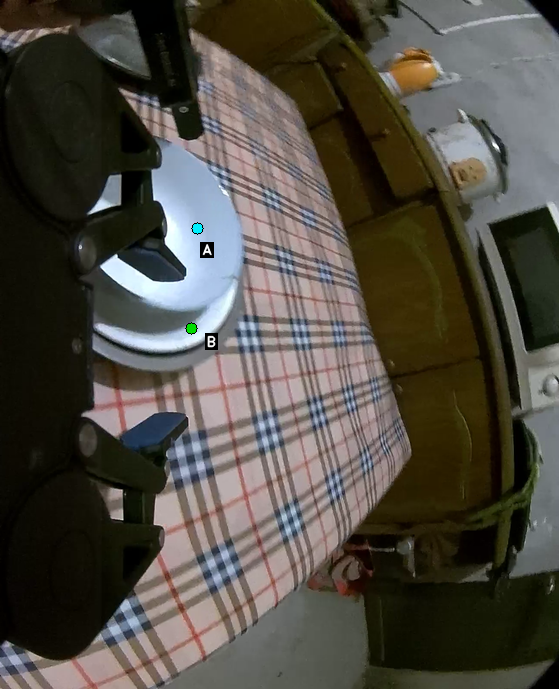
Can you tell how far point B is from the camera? Roughly 7.7 inches.
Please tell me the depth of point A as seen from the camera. I'd say 7.9 inches.
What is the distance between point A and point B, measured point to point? Straight line: 2.7 inches.
